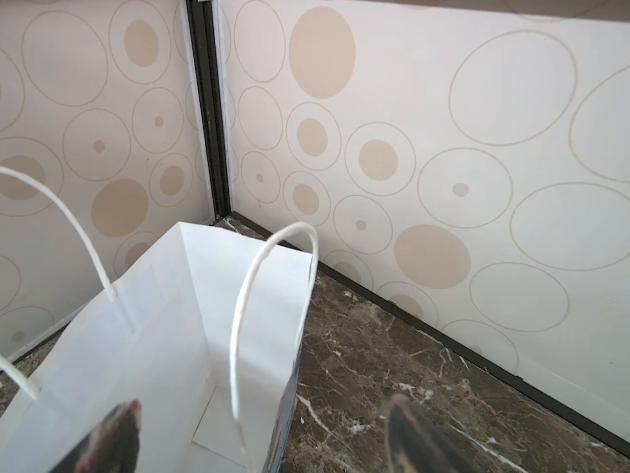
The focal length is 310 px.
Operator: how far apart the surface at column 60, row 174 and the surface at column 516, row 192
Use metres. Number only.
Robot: 0.597
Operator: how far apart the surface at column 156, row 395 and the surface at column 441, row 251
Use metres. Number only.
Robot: 0.411
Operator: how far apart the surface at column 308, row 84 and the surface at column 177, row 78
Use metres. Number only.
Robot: 0.234
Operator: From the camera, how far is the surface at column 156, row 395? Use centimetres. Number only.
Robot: 23.6
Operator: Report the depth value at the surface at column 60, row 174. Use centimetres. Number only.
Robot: 39.9
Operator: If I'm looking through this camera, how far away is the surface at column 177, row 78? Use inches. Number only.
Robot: 20.0
